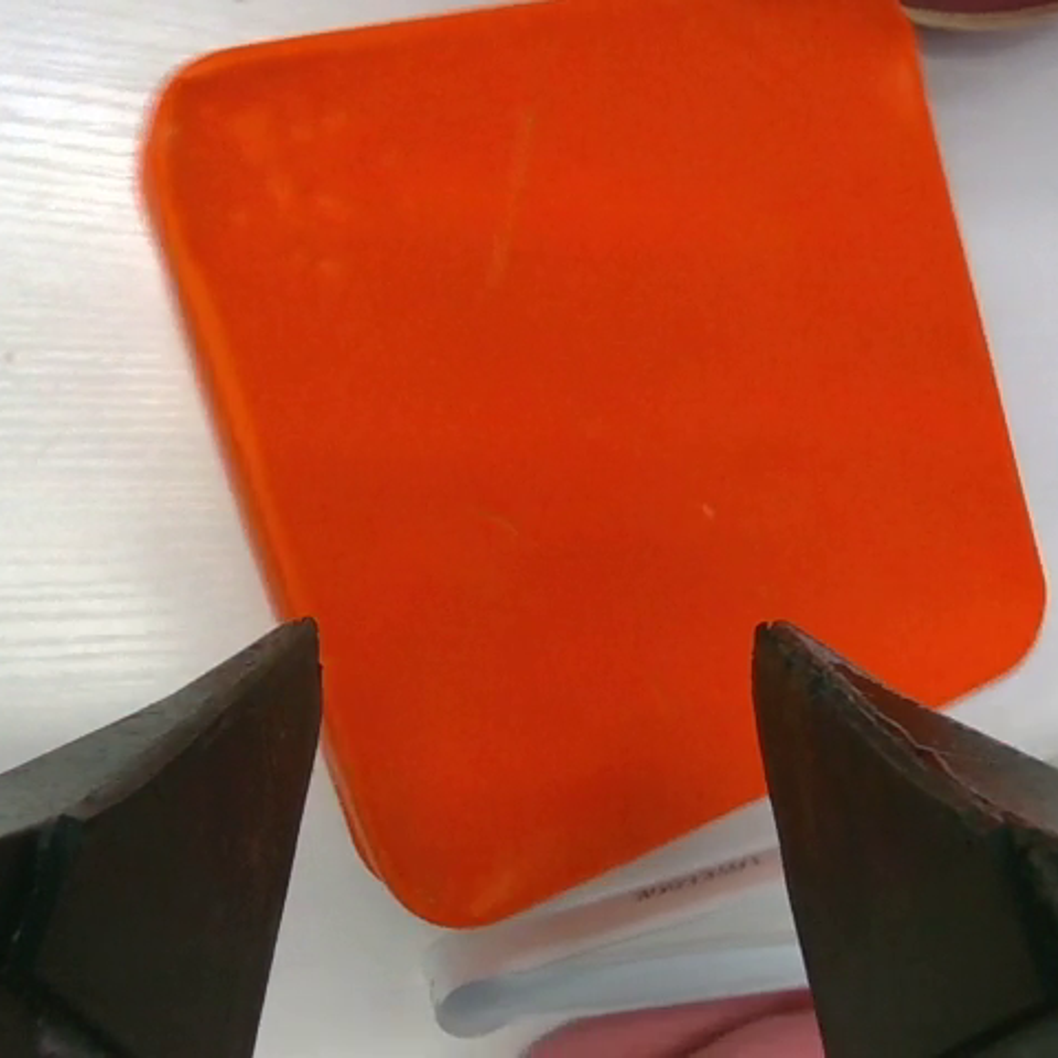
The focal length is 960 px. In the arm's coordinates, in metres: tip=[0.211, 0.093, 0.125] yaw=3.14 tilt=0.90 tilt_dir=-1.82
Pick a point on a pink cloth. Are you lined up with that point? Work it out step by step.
Pink cloth: at (765, 1015)
Where the gripper would land if lowered vertically: (463, 608)
Gap right in the image ≈ 0.103 m
Gap up in the image ≈ -0.131 m
Image right, in the arm's axes = (cos(yaw), sin(yaw)) = (cos(3.14), sin(3.14)) = (-1.000, 0.002)
Image up, in the arm's axes = (-sin(yaw), cos(yaw)) = (-0.002, -1.000)
Move = gap right * image right + gap up * image up = 0.103 * (-1.000, 0.002) + (-0.131) * (-0.002, -1.000) = (-0.103, 0.131) m
New position = tip + move = (0.211, 0.093) + (-0.103, 0.131) = (0.108, 0.224) m
Length of the move = sqrt((-0.103)^2 + 0.131^2) = 0.167 m
Lined up (within 0.02 m)? 0.167 >= 0.02, so no
